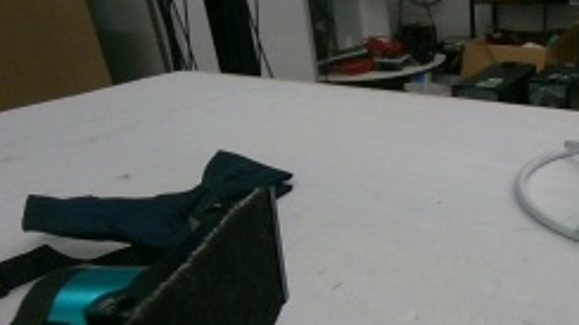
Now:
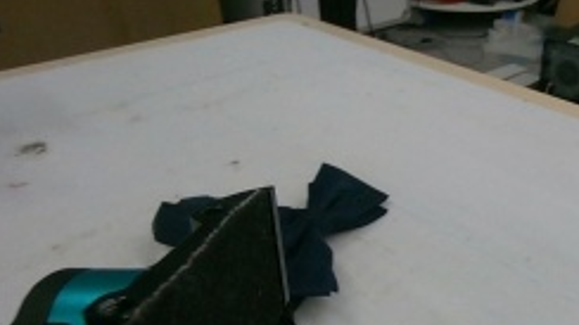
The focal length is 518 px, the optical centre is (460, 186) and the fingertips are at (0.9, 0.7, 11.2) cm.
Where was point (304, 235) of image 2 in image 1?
[198, 200]
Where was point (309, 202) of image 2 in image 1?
[204, 179]
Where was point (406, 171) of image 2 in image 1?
[311, 158]
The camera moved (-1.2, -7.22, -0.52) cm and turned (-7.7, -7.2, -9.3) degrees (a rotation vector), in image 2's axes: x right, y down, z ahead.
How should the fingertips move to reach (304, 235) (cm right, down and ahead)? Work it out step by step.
Match in image 1: (198, 200)
Lens distortion: small
With the camera's turn undone = (198, 200) rotated by (7.7, 7.2, 9.3) degrees = (279, 96)
Parallax in y = 96 − 235 = -139 px
Pixels from centre = 96 − 186 = -90 px
Depth = (focal length × move down − pixels from centre × move ahead) / parallax = (518 × (-7.22) − (-90) × (-0.52)) / (-139) = (-3739.96 − 46.8) / (-139) = -3786.76 / (-139) = 27.2 cm
Right of the camera = (x − centre x) × depth / focal length = (304 − 460) × 27.2 / 518 = -8.2 cm
Down from the camera = (y − centre y) × depth / focal length = (235 − 186) × 27.2 / 518 = 2.6 cm
Offset = (right, down, depth) − fingertips = (-8.2, 2.6, 27.2) − (0.9, 0.7, 11.2) = (-9.1, 1.9, 16.0) cm
Between the fingers? no
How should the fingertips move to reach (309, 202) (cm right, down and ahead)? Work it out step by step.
Match in image 1: (204, 179)
Lens distortion: small
With the camera's turn undone = (204, 179) rotated by (7.7, 7.2, 9.3) degrees = (287, 76)
Parallax in y = 76 − 202 = -126 px
Pixels from centre = 76 − 186 = -110 px
Depth = (focal length × move down − pixels from centre × move ahead) / parallax = (518 × (-7.22) − (-110) × (-0.52)) / (-126) = (-3739.96 − 57.2) / (-126) = -3797.16 / (-126) = 30.1 cm
Right of the camera = (x − centre x) × depth / focal length = (309 − 460) × 30.1 / 518 = -8.8 cm
Down from the camera = (y − centre y) × depth / focal length = (202 − 186) × 30.1 / 518 = 0.9 cm
Offset = (right, down, depth) − fingertips = (-8.8, 0.9, 30.1) − (0.9, 0.7, 11.2) = (-9.7, 0.2, 18.9) cm
Between the fingers? no
